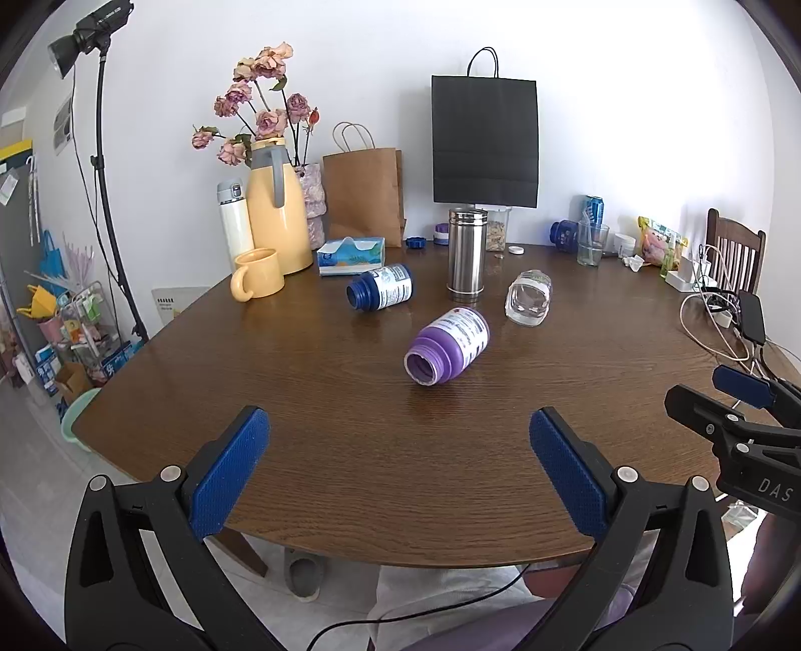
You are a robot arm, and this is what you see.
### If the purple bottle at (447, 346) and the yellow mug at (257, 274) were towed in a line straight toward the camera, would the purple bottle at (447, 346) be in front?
yes

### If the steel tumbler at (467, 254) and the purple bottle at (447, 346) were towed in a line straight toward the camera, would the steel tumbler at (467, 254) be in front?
no

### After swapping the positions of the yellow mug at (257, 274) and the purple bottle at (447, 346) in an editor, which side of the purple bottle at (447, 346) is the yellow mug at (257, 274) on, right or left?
right

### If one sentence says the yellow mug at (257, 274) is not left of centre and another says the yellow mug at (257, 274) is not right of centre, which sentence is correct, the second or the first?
the second

